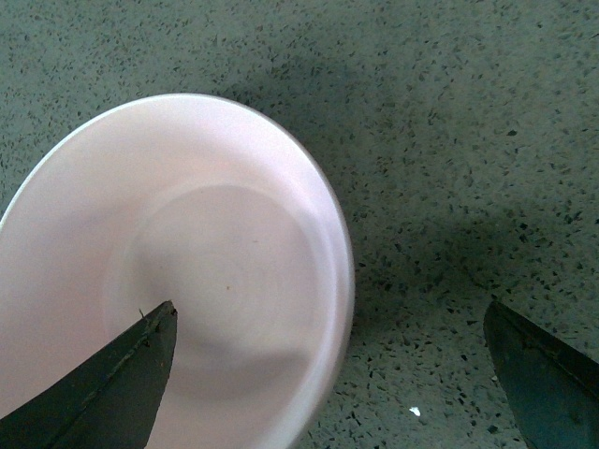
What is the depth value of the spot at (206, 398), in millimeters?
133 millimeters
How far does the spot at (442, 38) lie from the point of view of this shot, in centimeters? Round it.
15 centimeters
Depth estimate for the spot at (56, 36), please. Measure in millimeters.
199 millimeters
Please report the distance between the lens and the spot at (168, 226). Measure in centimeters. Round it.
15 centimeters
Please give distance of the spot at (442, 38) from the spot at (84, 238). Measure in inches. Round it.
6 inches
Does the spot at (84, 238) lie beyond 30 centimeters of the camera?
nope
